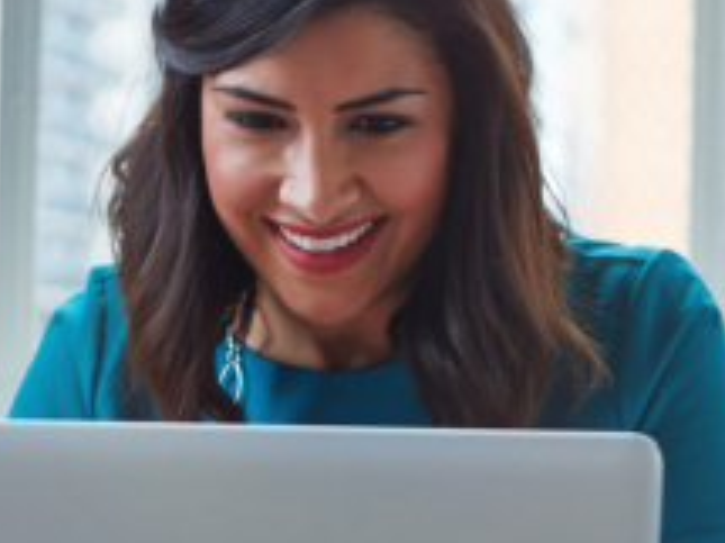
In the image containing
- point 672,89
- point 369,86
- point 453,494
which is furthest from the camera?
point 672,89

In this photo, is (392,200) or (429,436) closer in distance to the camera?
(429,436)

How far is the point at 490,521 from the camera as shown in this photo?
2.12 feet

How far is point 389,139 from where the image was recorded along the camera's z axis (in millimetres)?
1334

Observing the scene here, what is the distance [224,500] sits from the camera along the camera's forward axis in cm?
64

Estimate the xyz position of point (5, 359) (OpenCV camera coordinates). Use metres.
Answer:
(-0.47, 0.12, 2.30)

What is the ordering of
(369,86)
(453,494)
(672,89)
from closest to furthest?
(453,494)
(369,86)
(672,89)

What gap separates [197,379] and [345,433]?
78 centimetres

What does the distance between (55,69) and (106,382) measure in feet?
3.10

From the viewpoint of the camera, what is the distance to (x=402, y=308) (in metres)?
1.44

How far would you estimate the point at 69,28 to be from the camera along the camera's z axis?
91.7 inches

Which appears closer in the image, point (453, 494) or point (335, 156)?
point (453, 494)

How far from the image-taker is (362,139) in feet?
4.36

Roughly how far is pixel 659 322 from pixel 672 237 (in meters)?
0.87

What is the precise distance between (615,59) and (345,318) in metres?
0.99

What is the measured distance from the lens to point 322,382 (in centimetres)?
141

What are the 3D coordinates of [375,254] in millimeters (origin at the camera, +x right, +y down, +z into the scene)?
(11, -13, 1376)

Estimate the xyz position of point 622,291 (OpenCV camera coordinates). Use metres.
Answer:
(0.21, 0.02, 1.43)

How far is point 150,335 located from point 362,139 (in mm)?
246

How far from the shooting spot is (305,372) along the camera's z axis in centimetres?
142

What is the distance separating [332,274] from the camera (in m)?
1.36

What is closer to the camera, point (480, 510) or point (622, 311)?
point (480, 510)

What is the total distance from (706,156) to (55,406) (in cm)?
107
